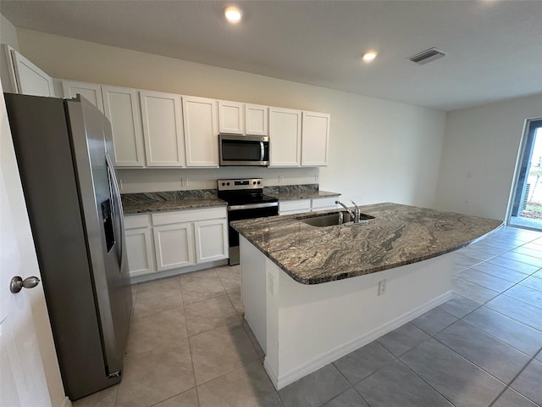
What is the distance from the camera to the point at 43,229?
116 centimetres

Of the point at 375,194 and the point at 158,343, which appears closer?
the point at 158,343

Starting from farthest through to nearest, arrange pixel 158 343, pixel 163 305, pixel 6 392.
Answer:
pixel 163 305
pixel 158 343
pixel 6 392

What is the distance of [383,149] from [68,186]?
5.15 m

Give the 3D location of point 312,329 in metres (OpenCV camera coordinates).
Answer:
(0.27, 0.82, 1.45)

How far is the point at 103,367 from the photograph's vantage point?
1390mm

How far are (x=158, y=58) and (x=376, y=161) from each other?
427 centimetres

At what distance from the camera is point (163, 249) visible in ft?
8.55

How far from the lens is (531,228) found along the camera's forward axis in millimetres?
4660

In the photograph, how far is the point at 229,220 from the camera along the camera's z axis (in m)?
2.90

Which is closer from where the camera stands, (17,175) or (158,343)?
(17,175)

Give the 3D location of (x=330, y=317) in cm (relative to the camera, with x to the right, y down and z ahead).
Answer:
(41, 78, 151)

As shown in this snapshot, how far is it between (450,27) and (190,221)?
3.35m

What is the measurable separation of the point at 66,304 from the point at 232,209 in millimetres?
1820

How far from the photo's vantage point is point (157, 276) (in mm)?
2756

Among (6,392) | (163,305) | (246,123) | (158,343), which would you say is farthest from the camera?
(246,123)

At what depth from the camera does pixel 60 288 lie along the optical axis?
1221mm

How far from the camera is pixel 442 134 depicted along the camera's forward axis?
5.73m

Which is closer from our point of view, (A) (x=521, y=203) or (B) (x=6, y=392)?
(B) (x=6, y=392)

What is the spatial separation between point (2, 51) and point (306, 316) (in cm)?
268

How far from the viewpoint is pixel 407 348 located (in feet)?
5.59

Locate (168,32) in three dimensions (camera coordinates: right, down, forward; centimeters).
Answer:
(-104, -172, 223)

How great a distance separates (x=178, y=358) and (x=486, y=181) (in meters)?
6.79
